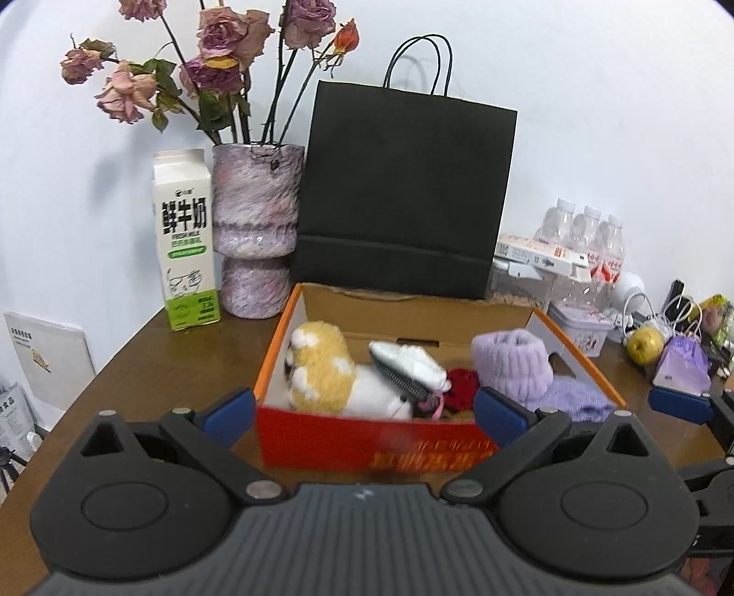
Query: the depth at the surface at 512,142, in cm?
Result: 35.6cm.
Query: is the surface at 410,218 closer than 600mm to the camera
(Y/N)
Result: Y.
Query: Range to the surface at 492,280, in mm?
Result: 449mm.
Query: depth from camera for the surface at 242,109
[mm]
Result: 323mm.
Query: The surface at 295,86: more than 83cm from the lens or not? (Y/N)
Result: N.
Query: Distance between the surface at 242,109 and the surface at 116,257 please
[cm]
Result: 43.1cm.
